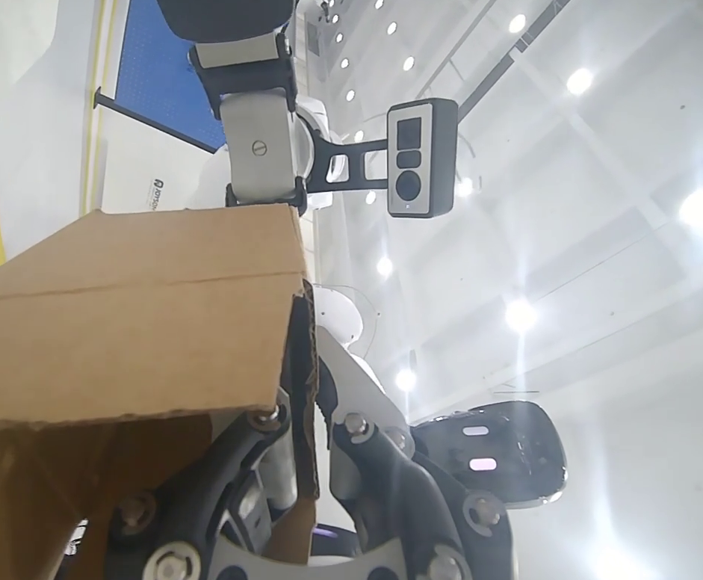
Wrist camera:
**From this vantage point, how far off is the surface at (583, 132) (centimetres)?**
440.0

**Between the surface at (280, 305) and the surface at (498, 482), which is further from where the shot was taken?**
surface at (498, 482)

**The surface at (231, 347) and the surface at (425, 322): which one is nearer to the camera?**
surface at (231, 347)

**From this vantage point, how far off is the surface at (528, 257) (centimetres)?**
462.8

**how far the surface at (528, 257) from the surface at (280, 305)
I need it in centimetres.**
505.1

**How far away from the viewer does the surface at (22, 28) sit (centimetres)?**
38.9

